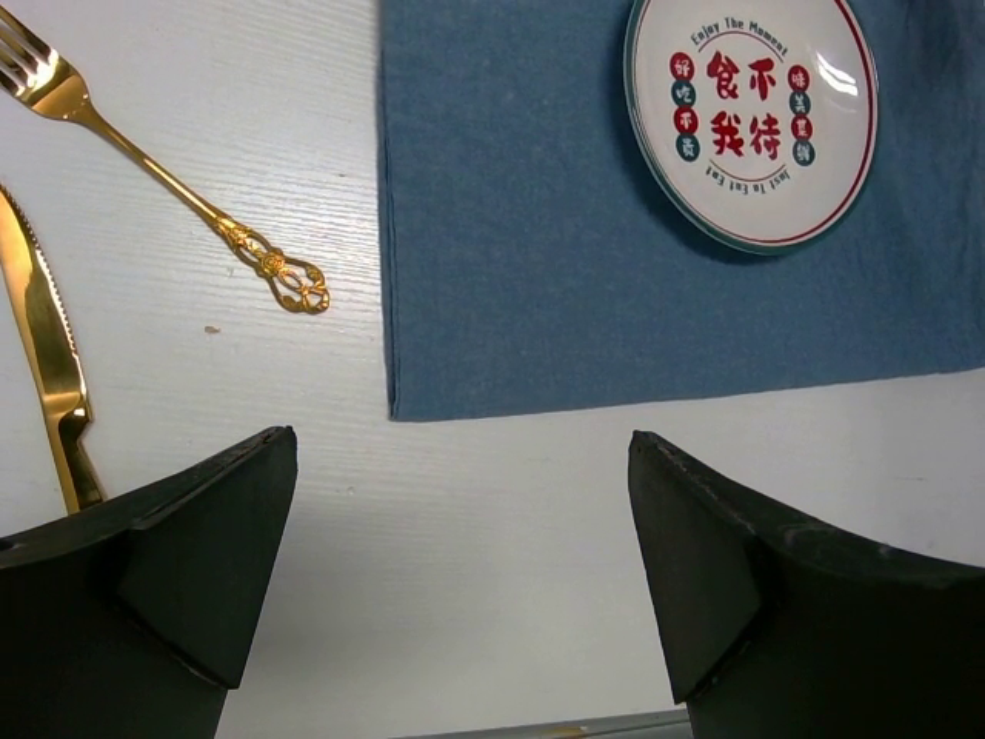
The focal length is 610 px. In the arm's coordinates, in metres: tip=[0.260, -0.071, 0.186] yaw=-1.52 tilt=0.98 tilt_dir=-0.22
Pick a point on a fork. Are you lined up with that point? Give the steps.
Fork: at (39, 76)
Spot straight below the gripper: (348, 420)
Error right in the picture ≈ -0.138 m
Error up in the picture ≈ 0.153 m
Picture right, in the arm's axes = (cos(yaw), sin(yaw)) = (cos(-1.52), sin(-1.52)) = (0.051, -0.999)
Picture up, in the arm's axes = (-sin(yaw), cos(yaw)) = (0.999, 0.051)
Move = error right × picture right + error up × picture up = -0.138 × (0.051, -0.999) + 0.153 × (0.999, 0.051) = (0.146, 0.146) m
Goal = tip + move = (0.260, -0.071) + (0.146, 0.146) = (0.406, 0.075) m
Distance to move = √(0.146² + 0.146²) = 0.206 m
Lined up (within 0.02 m)? 0.206 ≥ 0.02, so no
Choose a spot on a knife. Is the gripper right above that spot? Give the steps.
Knife: at (39, 311)
Spot straight below the gripper: (348, 420)
Error right in the picture ≈ -0.139 m
Error up in the picture ≈ 0.049 m
Picture right, in the arm's axes = (cos(yaw), sin(yaw)) = (cos(-1.52), sin(-1.52)) = (0.051, -0.999)
Picture up, in the arm's axes = (-sin(yaw), cos(yaw)) = (0.999, 0.051)
Move = error right × picture right + error up × picture up = -0.139 × (0.051, -0.999) + 0.049 × (0.999, 0.051) = (0.042, 0.141) m
Goal = tip + move = (0.260, -0.071) + (0.042, 0.141) = (0.302, 0.070) m
Distance to move = √(0.042² + 0.141²) = 0.147 m
Lined up (within 0.02 m)? 0.147 ≥ 0.02, so no
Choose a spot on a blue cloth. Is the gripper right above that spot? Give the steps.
Blue cloth: at (548, 284)
Spot straight below the gripper: (348, 420)
Error right in the picture ≈ 0.111 m
Error up in the picture ≈ 0.077 m
Picture right, in the arm's axes = (cos(yaw), sin(yaw)) = (cos(-1.52), sin(-1.52)) = (0.051, -0.999)
Picture up, in the arm's axes = (-sin(yaw), cos(yaw)) = (0.999, 0.051)
Move = error right × picture right + error up × picture up = 0.111 × (0.051, -0.999) + 0.077 × (0.999, 0.051) = (0.083, -0.107) m
Goal = tip + move = (0.260, -0.071) + (0.083, -0.107) = (0.343, -0.178) m
Distance to move = √(0.083² + (-0.107)²) = 0.135 m
Lined up (within 0.02 m)? 0.135 ≥ 0.02, so no
